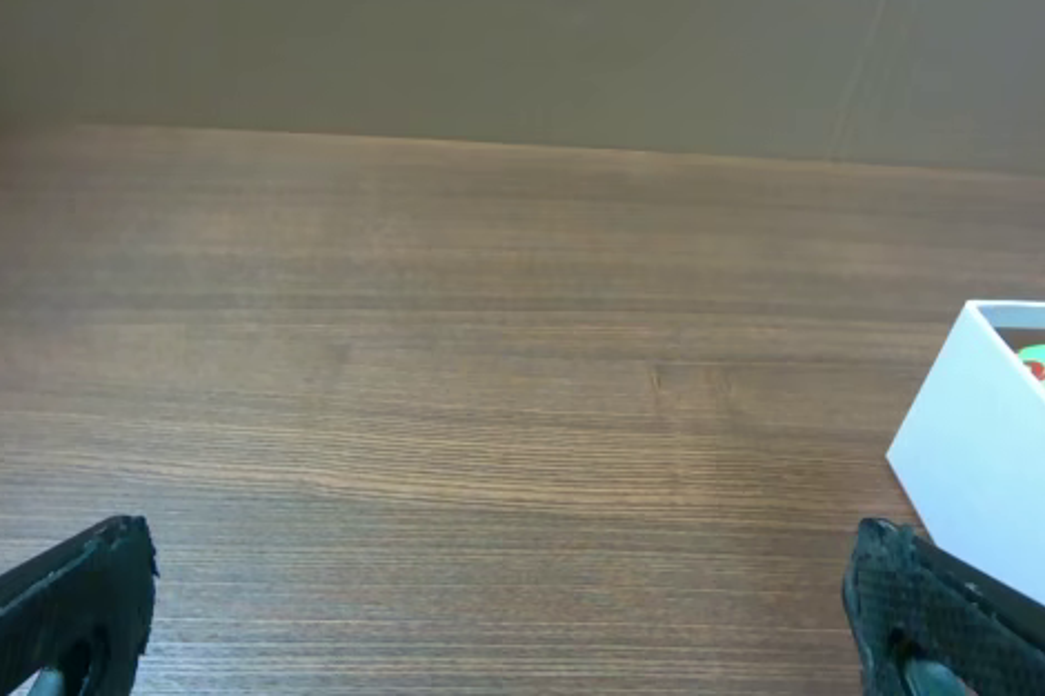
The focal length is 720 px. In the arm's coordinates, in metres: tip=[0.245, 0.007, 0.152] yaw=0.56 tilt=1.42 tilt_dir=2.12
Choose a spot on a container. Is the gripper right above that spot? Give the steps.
Container: pixel (1037, 519)
Where the gripper would land: below the picture
Offset right in the picture ≈ 0.186 m
Offset up in the picture ≈ 0.097 m
Picture right, in the arm's axes = (cos(yaw), sin(yaw)) = (cos(0.56), sin(0.56)) = (0.847, 0.531)
Picture up, in the arm's axes = (-sin(yaw), cos(yaw)) = (-0.531, 0.847)
Move = offset right * picture right + offset up * picture up = 0.186 * (0.847, 0.531) + 0.097 * (-0.531, 0.847) = (0.106, 0.181) m
Target = tip + move = (0.245, 0.007) + (0.106, 0.181) = (0.351, 0.188) m
Length of the move = sqrt(0.106^2 + 0.181^2) = 0.210 m
Lined up (within 0.02 m)? 0.210 >= 0.02, so no
